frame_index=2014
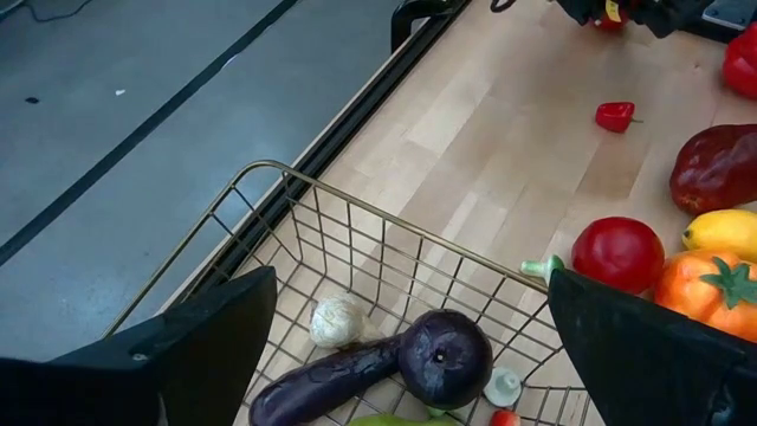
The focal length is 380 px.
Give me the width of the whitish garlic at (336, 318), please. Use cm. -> ~5.1 cm
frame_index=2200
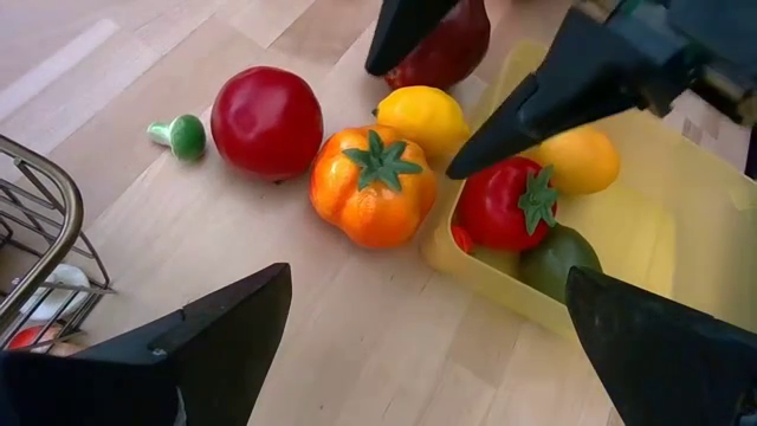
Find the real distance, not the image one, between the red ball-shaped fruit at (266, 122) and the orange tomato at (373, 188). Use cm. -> ~7.3 cm
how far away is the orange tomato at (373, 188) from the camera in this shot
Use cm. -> ~22.3 cm
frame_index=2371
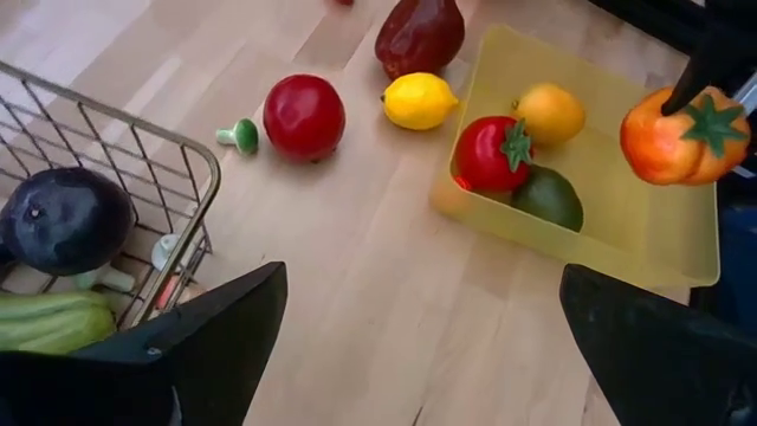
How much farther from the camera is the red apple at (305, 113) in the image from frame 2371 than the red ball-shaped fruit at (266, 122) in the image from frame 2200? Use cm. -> 8.0 cm
